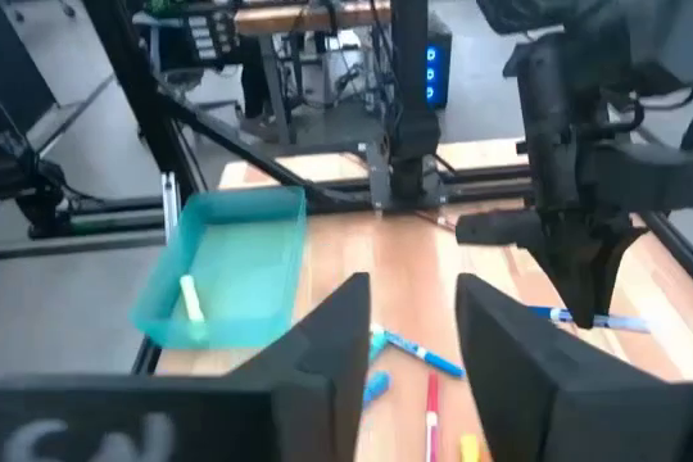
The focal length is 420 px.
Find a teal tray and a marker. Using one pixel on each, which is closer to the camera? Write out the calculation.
Teal tray: at (238, 236), depth: about 68.1 cm
Marker: at (406, 345), depth: about 50.6 cm
Compare the depths: 50.6 < 68.1
Closer to the camera: marker
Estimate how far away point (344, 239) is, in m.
0.666
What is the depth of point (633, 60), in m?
0.223
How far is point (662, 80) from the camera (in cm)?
22.3
